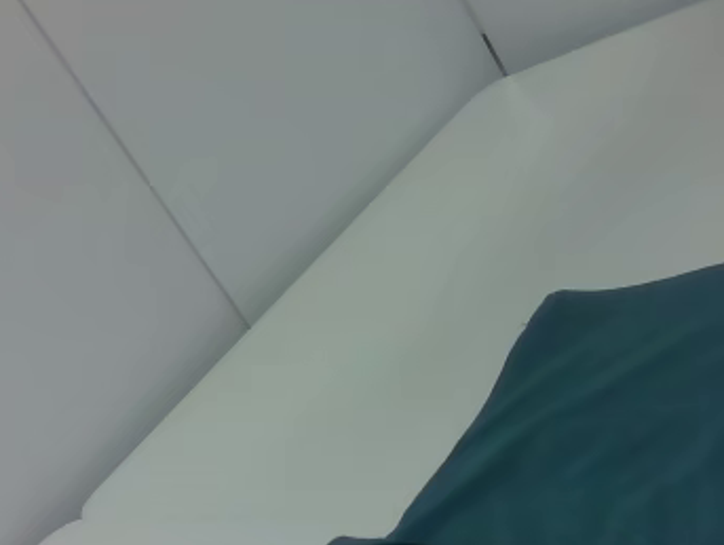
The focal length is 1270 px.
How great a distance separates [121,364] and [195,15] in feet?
0.932

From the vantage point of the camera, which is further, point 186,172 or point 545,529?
point 186,172

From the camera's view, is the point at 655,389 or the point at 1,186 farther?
the point at 1,186

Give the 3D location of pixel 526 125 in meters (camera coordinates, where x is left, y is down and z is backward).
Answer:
(-0.131, -0.116, -1.039)

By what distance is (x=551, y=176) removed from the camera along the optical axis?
906mm

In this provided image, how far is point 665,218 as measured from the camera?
0.736 m

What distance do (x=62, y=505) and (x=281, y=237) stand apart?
0.960 ft

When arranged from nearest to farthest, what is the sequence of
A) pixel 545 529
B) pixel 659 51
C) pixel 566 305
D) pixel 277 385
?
pixel 545 529 → pixel 566 305 → pixel 277 385 → pixel 659 51

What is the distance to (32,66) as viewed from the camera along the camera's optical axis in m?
0.928

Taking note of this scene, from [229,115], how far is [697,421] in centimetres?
58.7

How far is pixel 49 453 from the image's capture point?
0.907 m

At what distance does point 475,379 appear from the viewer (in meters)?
0.700

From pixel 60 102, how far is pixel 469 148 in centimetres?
33.9

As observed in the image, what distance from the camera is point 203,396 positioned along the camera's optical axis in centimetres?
94.0

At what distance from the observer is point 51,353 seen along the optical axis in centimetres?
91.6

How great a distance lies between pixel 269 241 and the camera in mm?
1053

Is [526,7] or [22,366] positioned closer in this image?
[22,366]

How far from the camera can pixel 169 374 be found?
3.211 ft

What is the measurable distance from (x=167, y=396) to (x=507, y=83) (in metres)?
0.438

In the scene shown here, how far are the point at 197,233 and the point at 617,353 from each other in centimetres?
46.5

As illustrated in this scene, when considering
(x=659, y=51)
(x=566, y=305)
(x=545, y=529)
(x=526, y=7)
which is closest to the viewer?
(x=545, y=529)

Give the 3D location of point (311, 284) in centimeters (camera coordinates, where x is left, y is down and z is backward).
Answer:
(4.0, 0.9, -101.9)

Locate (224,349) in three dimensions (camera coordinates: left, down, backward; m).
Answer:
(0.110, 0.061, -1.015)
